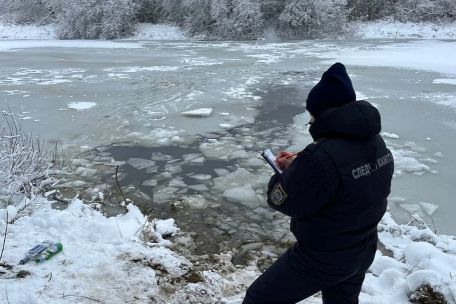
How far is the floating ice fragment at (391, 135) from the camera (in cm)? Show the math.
Endpoints: (381, 134), (399, 137)
True size ≈ 25.8 cm
Size in pixels = √((399 - 381)² + (137 - 134)²) = 18 px
Focal length ≈ 400 px
Depth = focal length × true size / size in pixels = 400 × 25.8 / 18 = 573.3 cm
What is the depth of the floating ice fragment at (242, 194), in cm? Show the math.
Endpoints: (222, 194), (256, 195)
True size ≈ 35.9 cm
Size in pixels = √((256 - 222)² + (195 - 194)²) = 34 px
Depth = focal length × true size / size in pixels = 400 × 35.9 / 34 = 422.4 cm
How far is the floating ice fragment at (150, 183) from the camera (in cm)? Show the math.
Endpoints: (142, 183), (157, 183)
True size ≈ 17.3 cm
Size in pixels = 157 - 142 = 15 px
Depth = focal length × true size / size in pixels = 400 × 17.3 / 15 = 461.3 cm
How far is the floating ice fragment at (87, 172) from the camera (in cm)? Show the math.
Endpoints: (75, 170), (95, 173)
True size ≈ 24.1 cm
Size in pixels = √((95 - 75)² + (173 - 170)²) = 20 px
Depth = focal length × true size / size in pixels = 400 × 24.1 / 20 = 482.0 cm
